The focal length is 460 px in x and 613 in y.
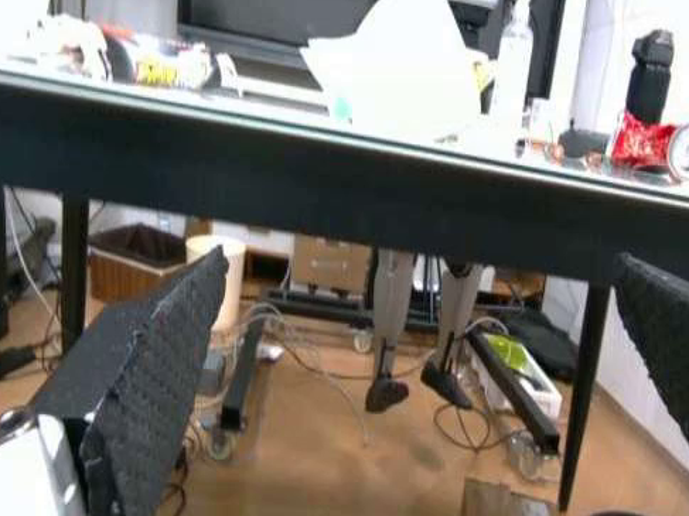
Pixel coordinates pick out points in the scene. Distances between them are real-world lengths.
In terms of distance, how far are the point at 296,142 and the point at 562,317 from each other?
2.403 meters

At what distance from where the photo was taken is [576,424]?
3.561 ft

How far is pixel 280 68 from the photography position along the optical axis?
254.0 cm

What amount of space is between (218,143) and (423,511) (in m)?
1.218

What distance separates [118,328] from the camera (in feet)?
0.279

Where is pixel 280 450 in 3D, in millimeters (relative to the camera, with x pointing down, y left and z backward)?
(441, 190, -1411)

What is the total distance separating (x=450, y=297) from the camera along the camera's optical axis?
1.350 metres

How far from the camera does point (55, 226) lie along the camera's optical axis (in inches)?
88.57

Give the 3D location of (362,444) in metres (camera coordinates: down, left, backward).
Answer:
(0.457, -0.065, -1.492)

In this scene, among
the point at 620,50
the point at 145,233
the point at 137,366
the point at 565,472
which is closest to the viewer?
the point at 137,366

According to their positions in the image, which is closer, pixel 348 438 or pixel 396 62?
pixel 396 62

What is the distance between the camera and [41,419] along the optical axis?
67 millimetres

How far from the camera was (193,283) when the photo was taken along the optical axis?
0.102 m

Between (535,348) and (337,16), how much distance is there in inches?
62.73

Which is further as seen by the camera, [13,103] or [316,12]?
[316,12]

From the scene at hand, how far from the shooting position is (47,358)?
5.332 ft

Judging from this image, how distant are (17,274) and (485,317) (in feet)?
6.851

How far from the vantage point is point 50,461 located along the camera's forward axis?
63 mm

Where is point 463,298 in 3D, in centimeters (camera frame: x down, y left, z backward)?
(9.1, -35.7, -134.0)

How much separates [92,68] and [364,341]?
1.788m

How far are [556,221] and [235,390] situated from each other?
1.211m

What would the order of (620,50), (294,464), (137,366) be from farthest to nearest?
(620,50), (294,464), (137,366)

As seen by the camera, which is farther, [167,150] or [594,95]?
[594,95]
